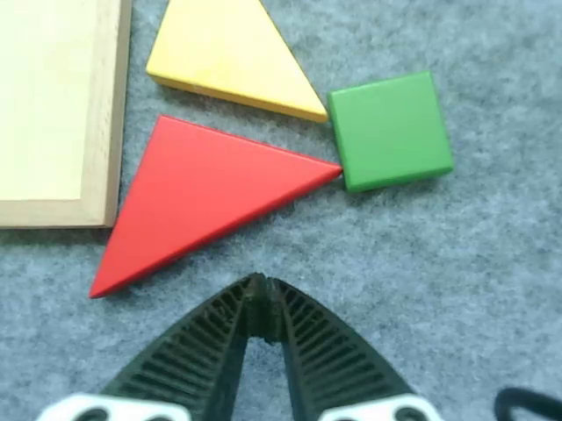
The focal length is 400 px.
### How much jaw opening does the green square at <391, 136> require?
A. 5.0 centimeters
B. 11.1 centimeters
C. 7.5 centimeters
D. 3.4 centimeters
D

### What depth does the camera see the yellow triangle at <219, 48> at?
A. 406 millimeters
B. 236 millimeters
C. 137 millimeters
C

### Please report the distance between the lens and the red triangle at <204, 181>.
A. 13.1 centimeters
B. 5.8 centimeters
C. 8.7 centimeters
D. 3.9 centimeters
A

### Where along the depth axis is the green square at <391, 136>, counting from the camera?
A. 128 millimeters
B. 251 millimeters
A

